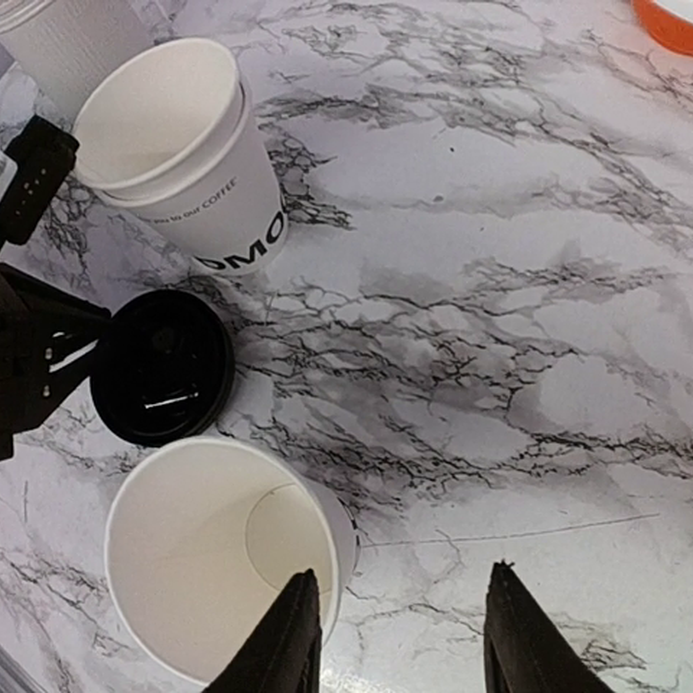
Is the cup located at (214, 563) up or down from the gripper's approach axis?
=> down
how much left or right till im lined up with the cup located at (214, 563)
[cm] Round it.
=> 9 left
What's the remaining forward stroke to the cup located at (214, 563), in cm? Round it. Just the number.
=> 8
